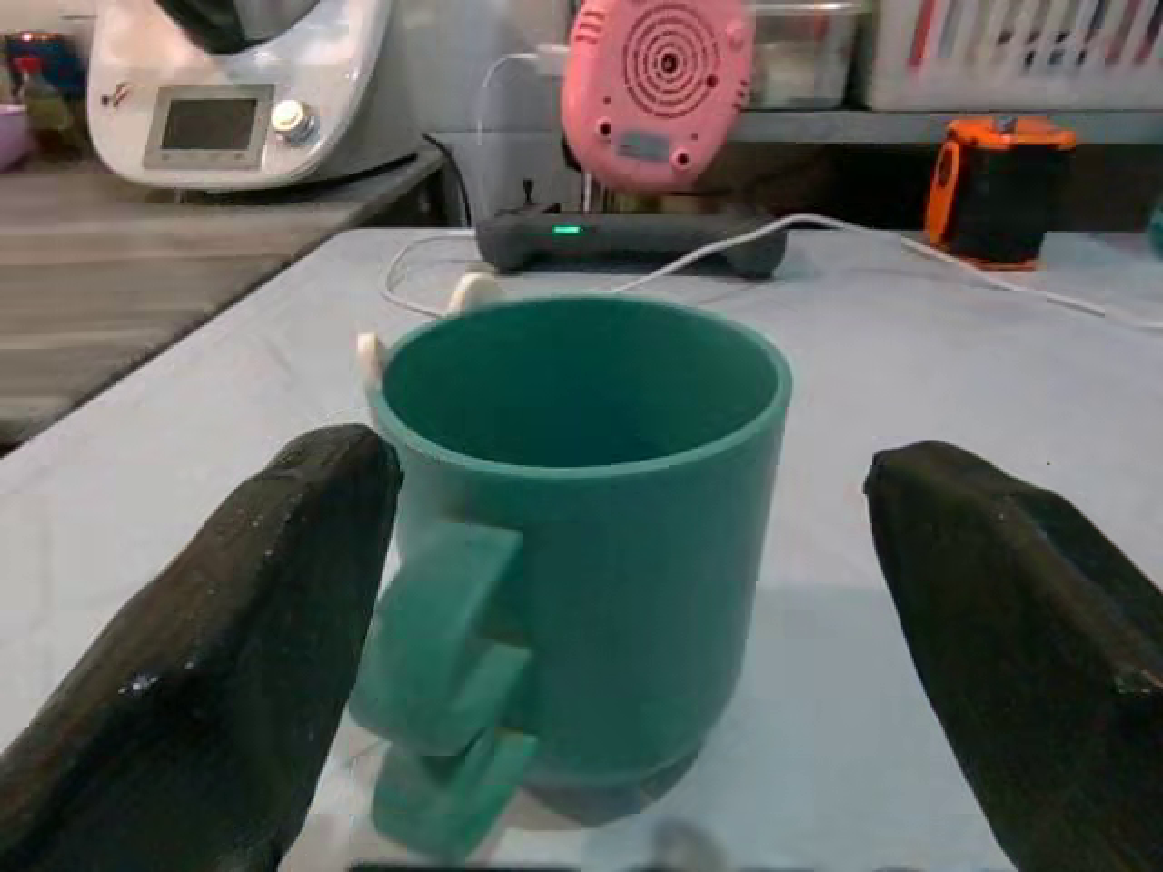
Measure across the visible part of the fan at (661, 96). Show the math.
Physical size: about 13.1 cm
Edge pixels: (564, 96), (747, 96)
Size in pixels = 747 - 564 = 183 px
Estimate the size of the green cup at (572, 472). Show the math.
Physical size: about 10.7 cm
Edge pixels: (565, 783), (577, 298)
Size in pixels = sqrt((577 - 565)^2 + (783 - 298)^2) = 485 px
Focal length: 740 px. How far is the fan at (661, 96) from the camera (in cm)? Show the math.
Distance = focal length * physical size / size in pixels = 740 * 13.1 / 183 = 53.0 cm
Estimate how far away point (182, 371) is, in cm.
37.8
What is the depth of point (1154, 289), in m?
0.449
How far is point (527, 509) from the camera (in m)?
0.113
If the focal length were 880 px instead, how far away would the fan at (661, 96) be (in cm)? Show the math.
Distance = focal length * physical size / size in pixels = 880 * 13.1 / 183 = 63.0 cm
